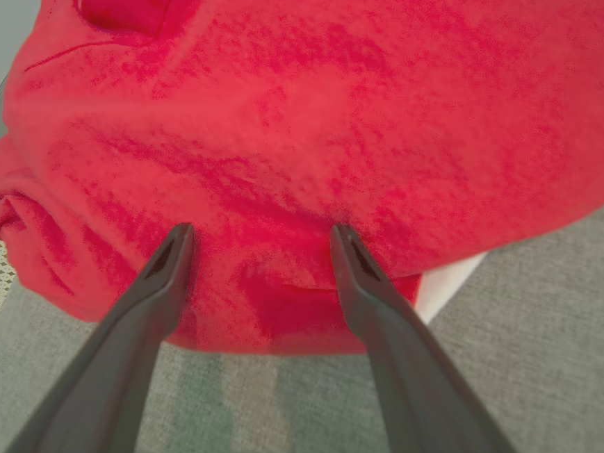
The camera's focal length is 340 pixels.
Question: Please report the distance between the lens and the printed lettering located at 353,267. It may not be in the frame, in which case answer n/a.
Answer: n/a

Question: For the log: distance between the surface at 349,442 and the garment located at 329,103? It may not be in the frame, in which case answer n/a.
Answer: Roughly 10.3 cm.

